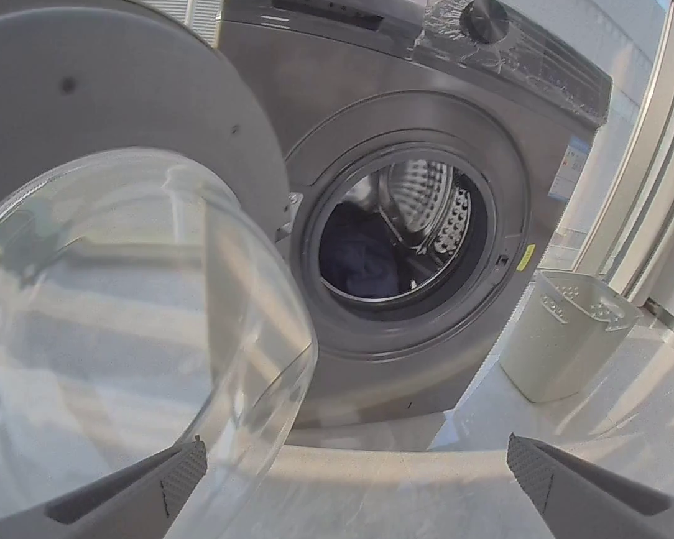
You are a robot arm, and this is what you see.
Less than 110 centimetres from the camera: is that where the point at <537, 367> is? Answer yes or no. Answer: yes
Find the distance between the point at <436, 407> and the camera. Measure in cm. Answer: 74.2 centimetres
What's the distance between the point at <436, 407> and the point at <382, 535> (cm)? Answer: 34.1 centimetres
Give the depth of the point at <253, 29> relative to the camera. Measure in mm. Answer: 281 millimetres
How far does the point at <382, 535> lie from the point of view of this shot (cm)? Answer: 49.0 centimetres
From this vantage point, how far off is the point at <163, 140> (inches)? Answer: 6.6 inches
